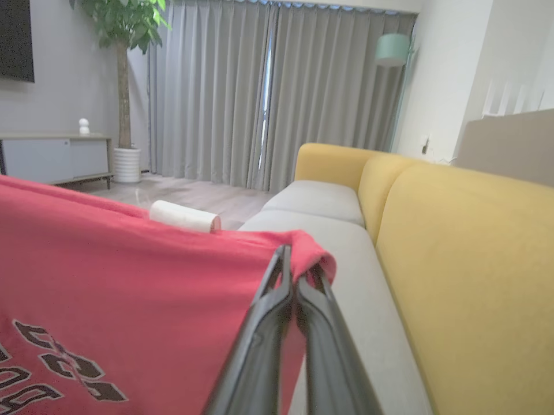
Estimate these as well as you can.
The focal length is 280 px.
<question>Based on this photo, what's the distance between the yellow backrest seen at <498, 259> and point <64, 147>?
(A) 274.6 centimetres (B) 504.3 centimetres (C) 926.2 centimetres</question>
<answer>A</answer>
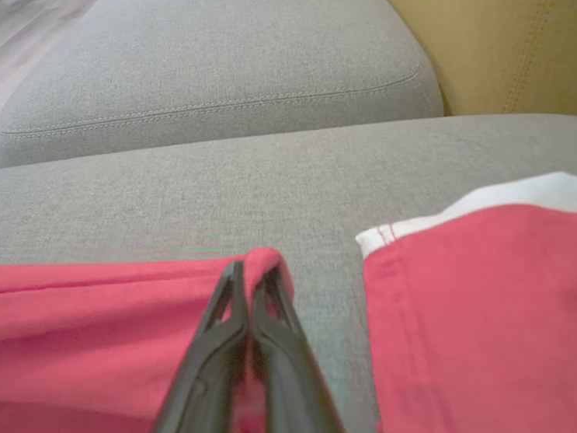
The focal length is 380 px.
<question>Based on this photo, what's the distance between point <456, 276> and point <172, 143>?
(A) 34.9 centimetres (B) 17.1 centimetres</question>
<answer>A</answer>
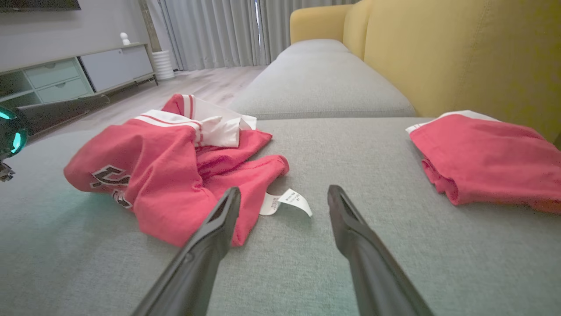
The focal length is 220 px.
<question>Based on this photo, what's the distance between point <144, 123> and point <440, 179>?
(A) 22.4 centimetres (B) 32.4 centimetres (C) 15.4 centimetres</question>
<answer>B</answer>
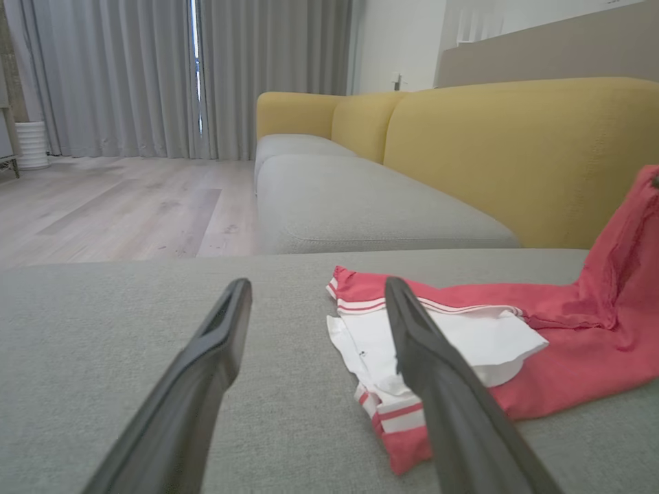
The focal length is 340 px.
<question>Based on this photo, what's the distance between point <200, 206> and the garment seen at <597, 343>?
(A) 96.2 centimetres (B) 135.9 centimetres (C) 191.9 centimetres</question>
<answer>C</answer>
